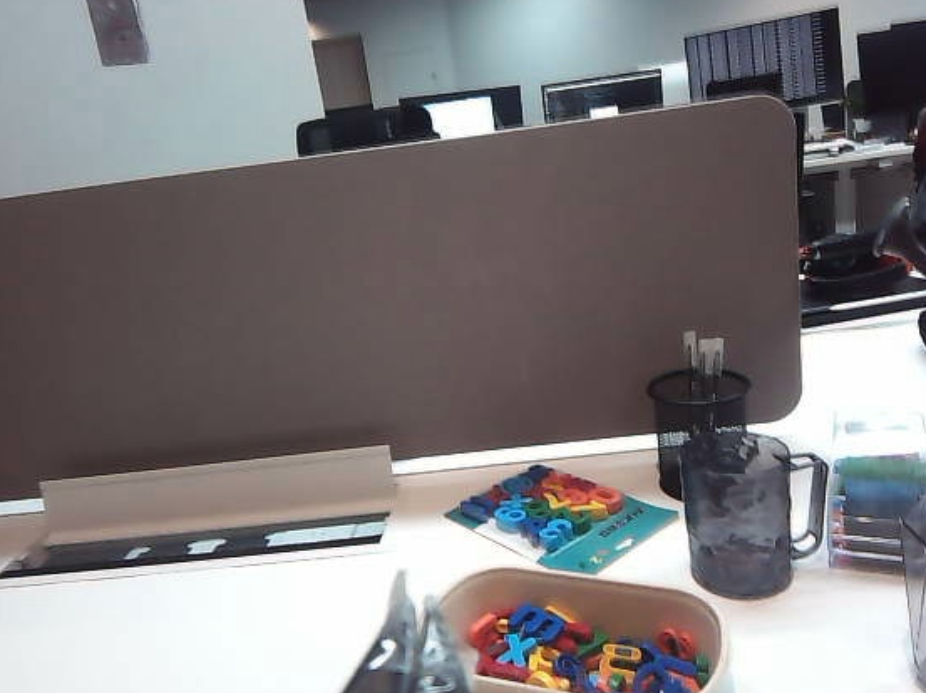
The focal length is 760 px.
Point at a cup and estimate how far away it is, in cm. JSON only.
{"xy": [735, 472], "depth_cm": 52.2}
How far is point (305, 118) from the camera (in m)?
2.52
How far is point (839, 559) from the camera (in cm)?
56.5
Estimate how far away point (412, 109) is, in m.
1.97
